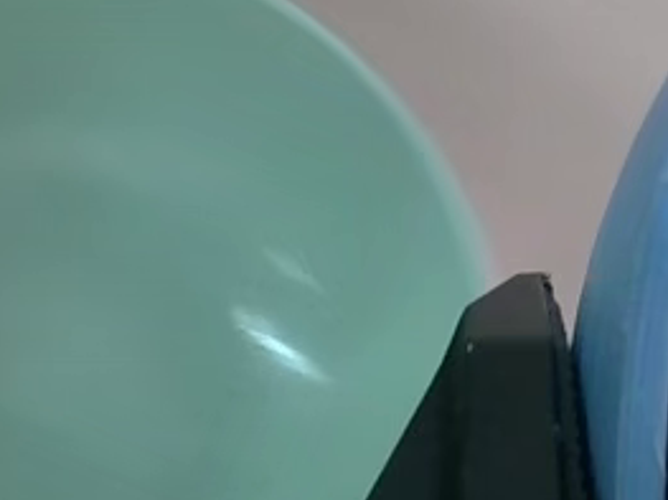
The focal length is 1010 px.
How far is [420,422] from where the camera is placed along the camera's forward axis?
7.1 cm

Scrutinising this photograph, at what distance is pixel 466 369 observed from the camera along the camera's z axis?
72 millimetres

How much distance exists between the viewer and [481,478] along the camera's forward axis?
0.063 meters

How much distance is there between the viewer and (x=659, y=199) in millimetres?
63

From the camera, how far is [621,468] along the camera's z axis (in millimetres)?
62

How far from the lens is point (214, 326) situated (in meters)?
0.226

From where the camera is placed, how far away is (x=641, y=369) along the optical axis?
2.47 inches

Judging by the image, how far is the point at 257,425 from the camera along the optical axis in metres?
0.222
